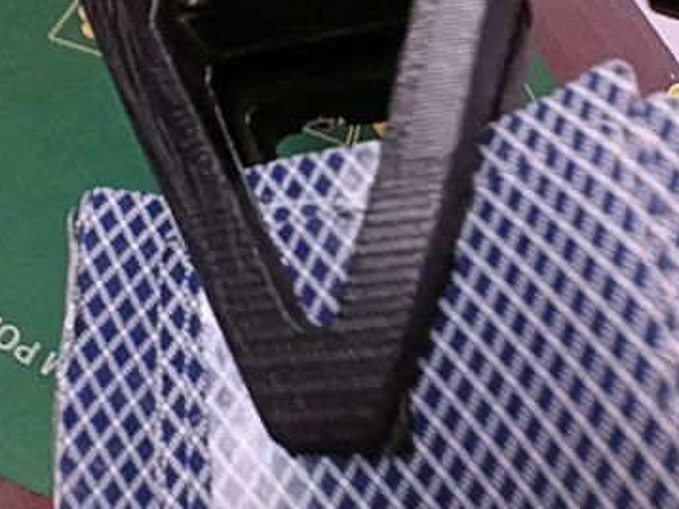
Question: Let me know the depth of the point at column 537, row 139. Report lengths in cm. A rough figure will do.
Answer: 8

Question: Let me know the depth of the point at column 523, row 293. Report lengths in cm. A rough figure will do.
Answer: 7

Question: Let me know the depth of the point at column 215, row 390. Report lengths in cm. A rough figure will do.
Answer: 8

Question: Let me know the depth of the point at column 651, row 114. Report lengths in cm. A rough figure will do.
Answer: 7

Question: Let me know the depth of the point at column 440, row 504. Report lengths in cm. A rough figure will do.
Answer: 7

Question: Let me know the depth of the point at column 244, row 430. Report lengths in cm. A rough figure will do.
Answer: 8

